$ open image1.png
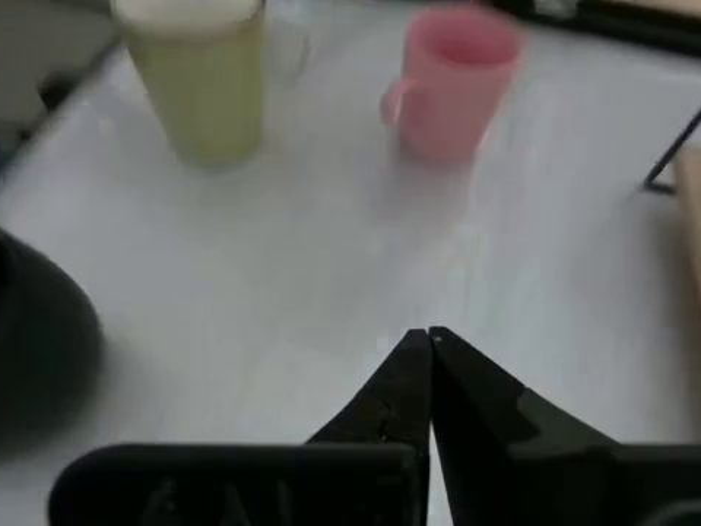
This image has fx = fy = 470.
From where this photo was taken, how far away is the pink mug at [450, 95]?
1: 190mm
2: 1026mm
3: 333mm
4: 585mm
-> 3
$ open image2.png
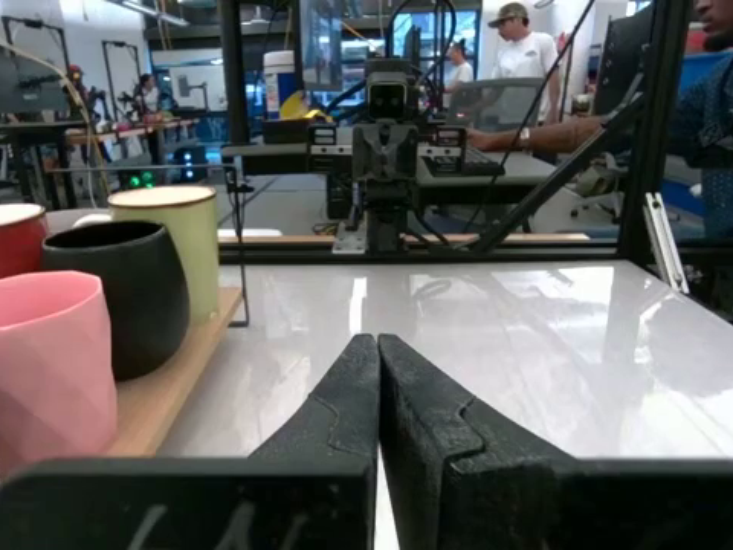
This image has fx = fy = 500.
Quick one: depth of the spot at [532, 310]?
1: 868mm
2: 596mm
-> 2
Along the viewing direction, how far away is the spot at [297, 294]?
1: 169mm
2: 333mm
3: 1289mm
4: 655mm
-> 4
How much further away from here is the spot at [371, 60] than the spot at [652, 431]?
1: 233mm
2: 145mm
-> 1
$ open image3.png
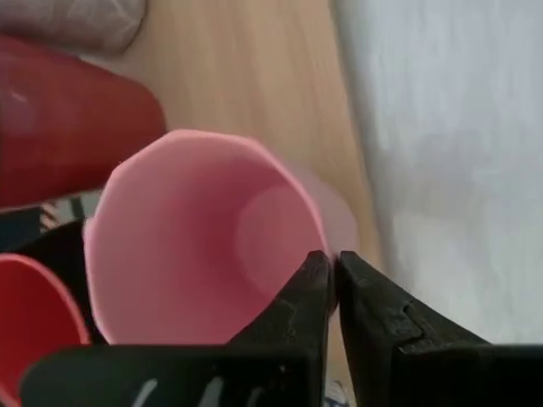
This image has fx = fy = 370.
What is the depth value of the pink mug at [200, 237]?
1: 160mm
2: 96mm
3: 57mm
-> 1
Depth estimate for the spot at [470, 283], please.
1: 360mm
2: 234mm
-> 2
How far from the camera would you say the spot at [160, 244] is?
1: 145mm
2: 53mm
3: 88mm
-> 1
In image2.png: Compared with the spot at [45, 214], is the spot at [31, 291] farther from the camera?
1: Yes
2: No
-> 2
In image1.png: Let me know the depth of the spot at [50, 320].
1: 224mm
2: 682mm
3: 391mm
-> 1
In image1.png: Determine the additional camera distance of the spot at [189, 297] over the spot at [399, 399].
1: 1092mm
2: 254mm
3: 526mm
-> 2
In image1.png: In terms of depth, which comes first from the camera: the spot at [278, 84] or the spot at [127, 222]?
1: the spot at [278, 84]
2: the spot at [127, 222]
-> 2
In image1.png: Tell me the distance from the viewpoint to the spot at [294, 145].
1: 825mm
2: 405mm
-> 2
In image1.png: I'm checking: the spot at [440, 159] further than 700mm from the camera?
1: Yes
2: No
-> 2
